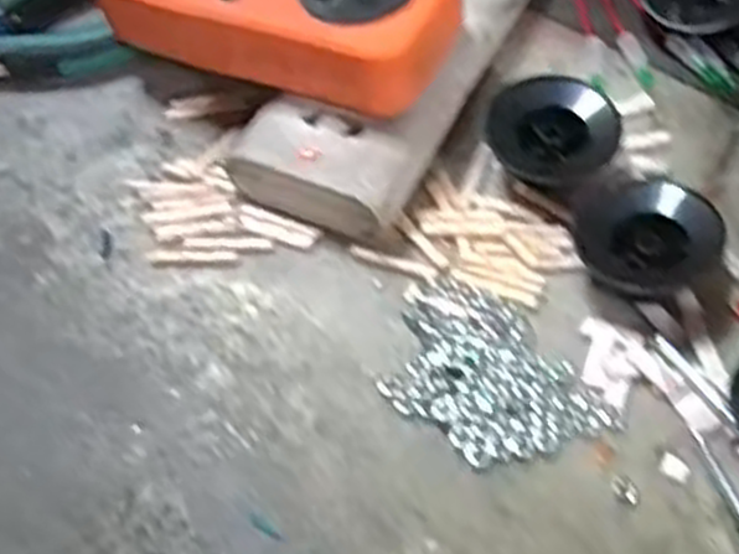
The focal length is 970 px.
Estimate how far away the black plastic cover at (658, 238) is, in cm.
32.7
